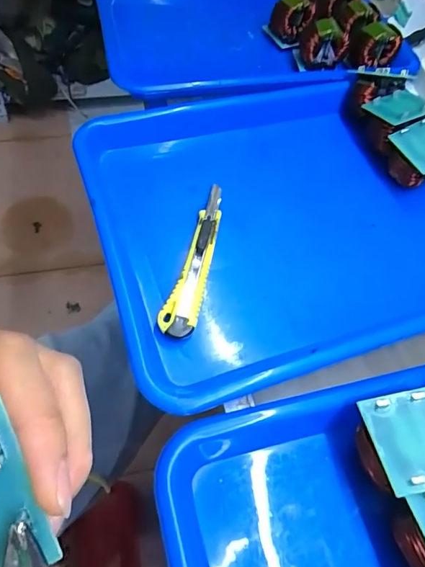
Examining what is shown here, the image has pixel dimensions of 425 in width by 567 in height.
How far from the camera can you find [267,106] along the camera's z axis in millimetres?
403

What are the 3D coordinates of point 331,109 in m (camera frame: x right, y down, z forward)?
(0.119, -0.178, 0.425)

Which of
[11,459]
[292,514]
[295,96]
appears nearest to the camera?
[11,459]

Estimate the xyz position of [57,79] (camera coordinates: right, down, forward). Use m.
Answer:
(-0.501, -0.663, 1.288)

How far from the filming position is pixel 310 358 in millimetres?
274

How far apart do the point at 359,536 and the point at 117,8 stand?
60.9cm

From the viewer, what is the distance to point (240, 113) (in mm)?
394

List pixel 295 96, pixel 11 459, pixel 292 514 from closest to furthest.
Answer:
1. pixel 11 459
2. pixel 292 514
3. pixel 295 96

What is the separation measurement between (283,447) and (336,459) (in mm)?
32

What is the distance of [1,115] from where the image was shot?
1340 mm

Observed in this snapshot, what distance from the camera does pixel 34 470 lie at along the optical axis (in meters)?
0.103

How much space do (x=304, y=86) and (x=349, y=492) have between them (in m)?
0.346

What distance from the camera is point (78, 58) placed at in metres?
1.237

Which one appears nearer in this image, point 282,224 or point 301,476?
point 301,476

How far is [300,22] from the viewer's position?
1.535 ft

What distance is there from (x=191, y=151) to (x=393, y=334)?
0.749ft

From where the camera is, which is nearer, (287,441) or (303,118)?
(287,441)

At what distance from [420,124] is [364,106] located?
5.3 centimetres

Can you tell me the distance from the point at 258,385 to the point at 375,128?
286mm

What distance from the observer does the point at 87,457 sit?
0.130 metres

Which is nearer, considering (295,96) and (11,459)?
(11,459)

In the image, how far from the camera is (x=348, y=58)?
472 millimetres

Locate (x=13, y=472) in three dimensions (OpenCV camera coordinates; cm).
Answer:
(-4.7, 4.4, 10.4)
